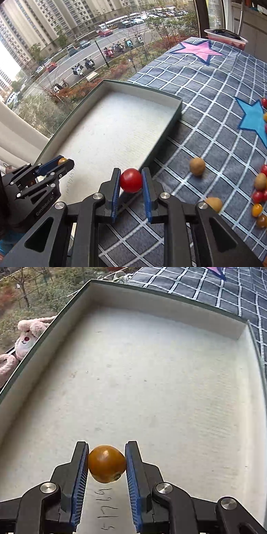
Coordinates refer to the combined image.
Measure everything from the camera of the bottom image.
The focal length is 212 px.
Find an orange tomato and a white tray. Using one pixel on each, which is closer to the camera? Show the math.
Orange tomato: pixel (107, 463), depth ~ 10.7 cm
White tray: pixel (156, 378), depth ~ 19.0 cm
Depths: 10.7 < 19.0
Closer: orange tomato
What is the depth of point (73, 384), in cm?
18.6
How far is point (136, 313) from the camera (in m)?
0.25
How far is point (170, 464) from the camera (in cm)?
14.5
